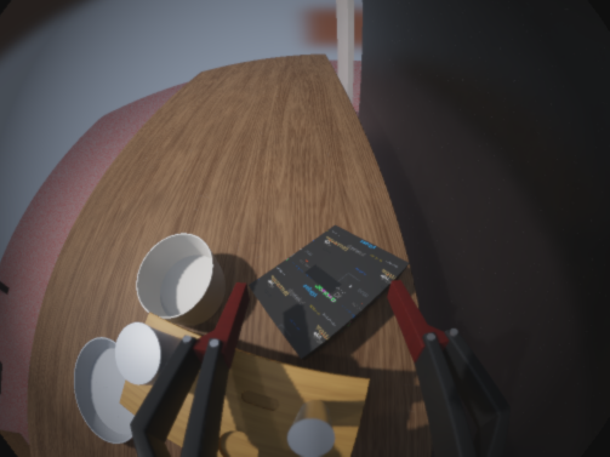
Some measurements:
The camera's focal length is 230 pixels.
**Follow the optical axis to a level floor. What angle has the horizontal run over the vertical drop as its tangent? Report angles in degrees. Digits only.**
35

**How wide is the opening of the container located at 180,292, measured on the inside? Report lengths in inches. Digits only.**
3

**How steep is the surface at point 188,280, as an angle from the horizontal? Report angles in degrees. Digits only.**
0

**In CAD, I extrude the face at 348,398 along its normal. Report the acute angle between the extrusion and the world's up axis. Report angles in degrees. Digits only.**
0

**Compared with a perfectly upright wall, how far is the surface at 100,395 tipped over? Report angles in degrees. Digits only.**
90

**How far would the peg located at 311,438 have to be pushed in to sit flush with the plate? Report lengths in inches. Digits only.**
2

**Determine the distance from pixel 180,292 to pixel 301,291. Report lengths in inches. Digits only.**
5

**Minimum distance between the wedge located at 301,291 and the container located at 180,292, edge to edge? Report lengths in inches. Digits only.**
1

